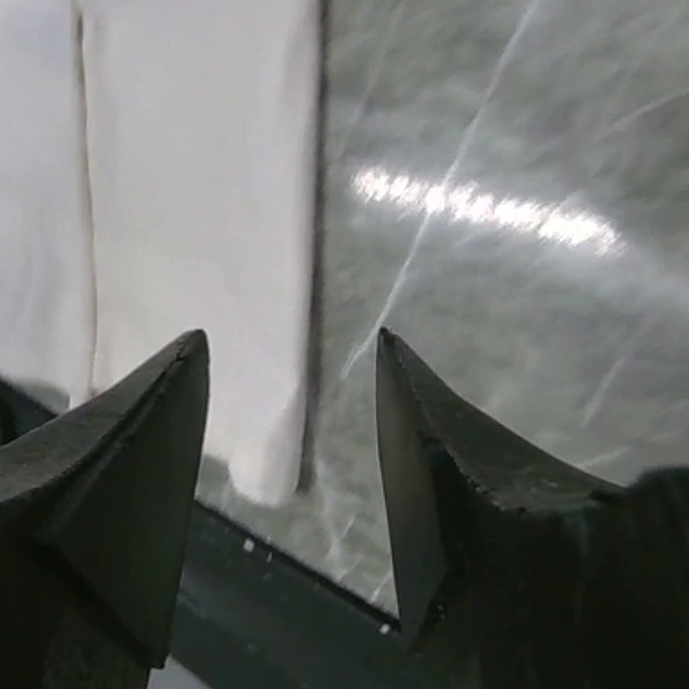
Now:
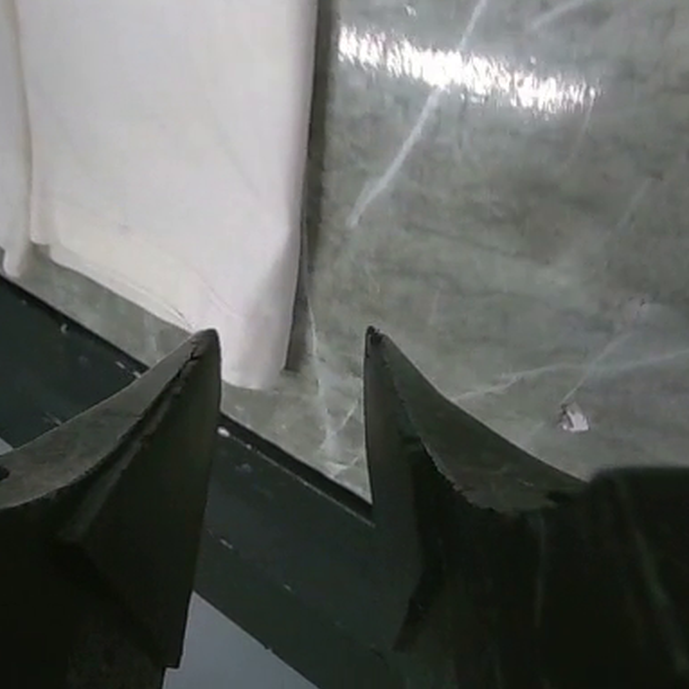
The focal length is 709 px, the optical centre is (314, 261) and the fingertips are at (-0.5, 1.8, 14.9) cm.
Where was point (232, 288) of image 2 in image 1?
[254, 427]
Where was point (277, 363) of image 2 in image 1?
[291, 484]
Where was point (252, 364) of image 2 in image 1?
[271, 484]
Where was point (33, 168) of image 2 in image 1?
[97, 330]
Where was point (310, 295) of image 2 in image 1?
[315, 430]
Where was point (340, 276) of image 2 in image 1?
[338, 414]
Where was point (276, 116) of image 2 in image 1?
[287, 296]
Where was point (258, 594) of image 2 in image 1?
out of view
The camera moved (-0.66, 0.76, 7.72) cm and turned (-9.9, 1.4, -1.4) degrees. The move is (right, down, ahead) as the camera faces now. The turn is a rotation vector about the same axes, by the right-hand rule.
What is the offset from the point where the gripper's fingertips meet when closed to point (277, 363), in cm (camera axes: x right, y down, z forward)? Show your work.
Same point in image 1: (291, 484)
Lens distortion: small
Without the rotation = (291, 484) rotated by (9.9, -1.4, 1.4) degrees = (271, 354)
Parallax in y = 354 - 363 = -9 px, too small to triangulate
Depth by eye ~ 24.1 cm
Right of the camera = (x - centre x) * depth / focal length = (277 - 314) * 24.1 / 709 = -1.3 cm
Down from the camera = (y - centre y) * depth / focal length = (363 - 261) * 24.1 / 709 = 3.5 cm
From the fingertips = (right, down, depth) - fingertips = (-1.3, 3.5, 24.1) - (-0.5, 1.8, 14.9) = (-0.8, 1.7, 9.2) cm
Between the fingers? no
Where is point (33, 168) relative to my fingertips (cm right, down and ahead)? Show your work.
Same point in image 1: (97, 330)
Lens distortion: small
Without the rotation = (97, 330) rotated by (9.9, -1.4, 1.4) degrees = (78, 202)
Parallax in x = 78 - 33 = 45 px
Pixels from centre = 78 - 314 = -236 px
Depth = (focal length * move right - pixels from centre * move ahead) / parallax = (709 * (-0.66) - (-236) * 7.72) / 45 = (-467.94 - (-1821.92)) / 45 = 1353.98 / 45 = 30.1 cm
Right of the camera = (x - centre x) * depth / focal length = (33 - 314) * 30.1 / 709 = -11.9 cm
Down from the camera = (y - centre y) * depth / focal length = (168 - 261) * 30.1 / 709 = -3.9 cm
From the fingertips = (right, down, depth) - fingertips = (-11.9, -3.9, 30.1) - (-0.5, 1.8, 14.9) = (-11.4, -5.7, 15.2) cm
Between the fingers? no
